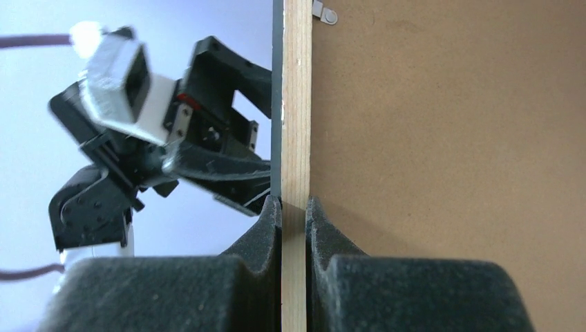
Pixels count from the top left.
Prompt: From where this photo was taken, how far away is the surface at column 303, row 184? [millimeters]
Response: The camera is 129 mm from the surface at column 303, row 184.

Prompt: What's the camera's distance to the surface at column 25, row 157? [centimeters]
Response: The surface at column 25, row 157 sits about 49.4 cm away.

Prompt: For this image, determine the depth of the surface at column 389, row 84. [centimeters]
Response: About 17.9 cm.

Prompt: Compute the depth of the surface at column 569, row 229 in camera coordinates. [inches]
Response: Its depth is about 8.2 in.

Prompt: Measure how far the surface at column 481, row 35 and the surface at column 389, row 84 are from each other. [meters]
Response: ~0.073 m

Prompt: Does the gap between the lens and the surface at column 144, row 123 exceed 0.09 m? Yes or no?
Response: Yes

